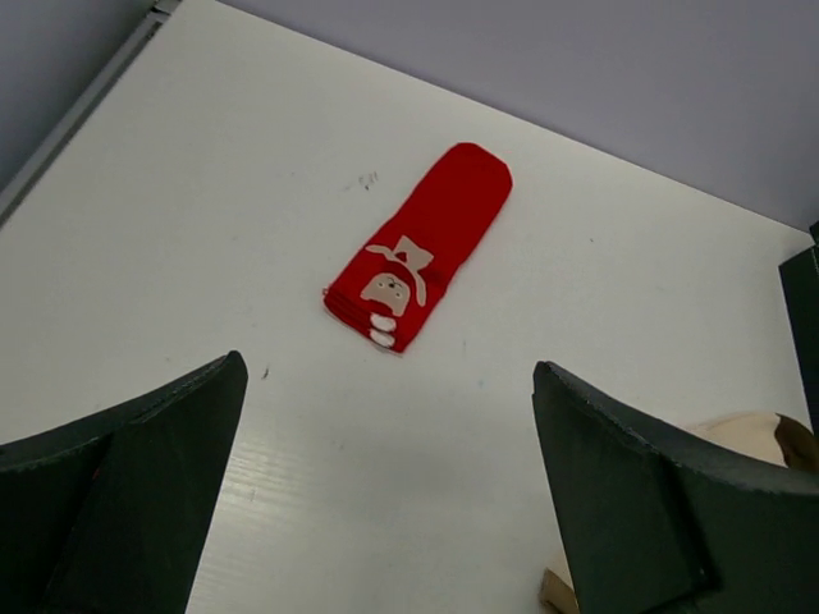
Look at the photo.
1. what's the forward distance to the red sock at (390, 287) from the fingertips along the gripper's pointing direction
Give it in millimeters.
208
